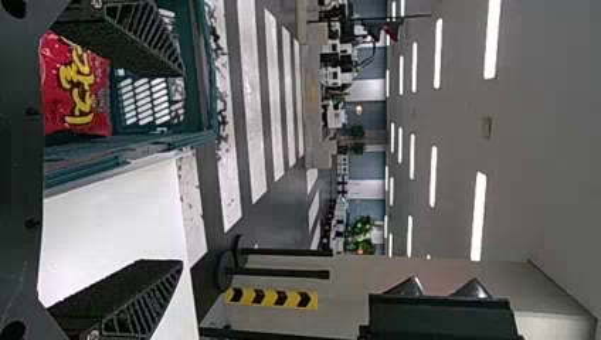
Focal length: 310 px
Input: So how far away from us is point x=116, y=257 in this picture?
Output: Point x=116, y=257 sits about 461 mm away.
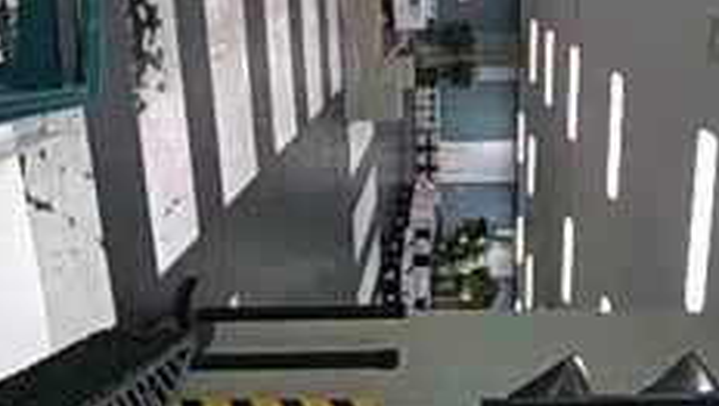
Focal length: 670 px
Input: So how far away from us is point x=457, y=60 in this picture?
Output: Point x=457, y=60 sits about 12683 mm away.
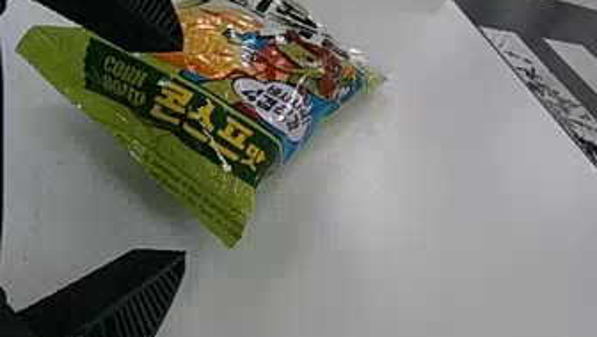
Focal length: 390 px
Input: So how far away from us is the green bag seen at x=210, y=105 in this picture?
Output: The green bag seen at x=210, y=105 sits about 209 mm away.
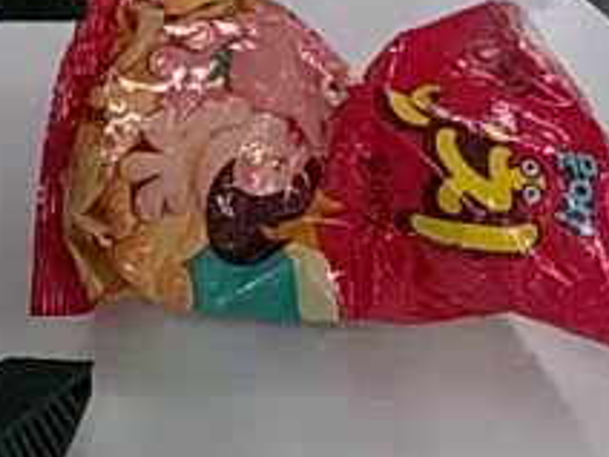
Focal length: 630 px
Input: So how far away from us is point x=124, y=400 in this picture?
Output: Point x=124, y=400 sits about 196 mm away.
